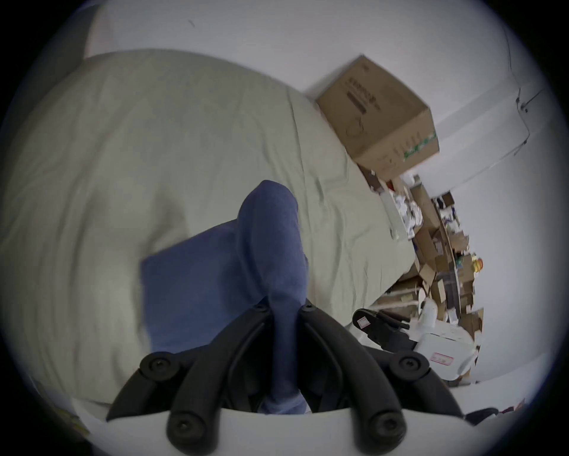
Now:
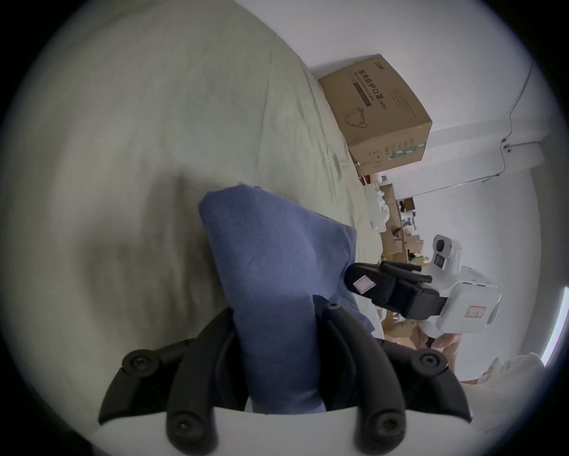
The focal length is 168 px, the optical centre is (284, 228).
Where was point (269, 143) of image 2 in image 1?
[215, 203]
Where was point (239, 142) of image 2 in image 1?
[187, 213]
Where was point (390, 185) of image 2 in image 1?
[420, 185]
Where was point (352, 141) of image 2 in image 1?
[356, 152]
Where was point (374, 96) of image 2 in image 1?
[367, 100]
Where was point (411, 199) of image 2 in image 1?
[448, 193]
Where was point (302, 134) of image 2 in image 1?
[262, 176]
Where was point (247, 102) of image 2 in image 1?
[196, 177]
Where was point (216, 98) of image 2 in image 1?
[170, 186]
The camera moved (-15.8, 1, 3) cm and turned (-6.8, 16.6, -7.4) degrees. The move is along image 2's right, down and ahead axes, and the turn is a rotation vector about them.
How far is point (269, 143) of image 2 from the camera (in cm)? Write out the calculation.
In image 1: (215, 203)
Lens distortion: too large to triangulate
Estimated depth ≈ 18.2 cm
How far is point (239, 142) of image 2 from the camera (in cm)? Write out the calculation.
In image 1: (187, 213)
Lens distortion: too large to triangulate
Estimated depth ≈ 14.2 cm
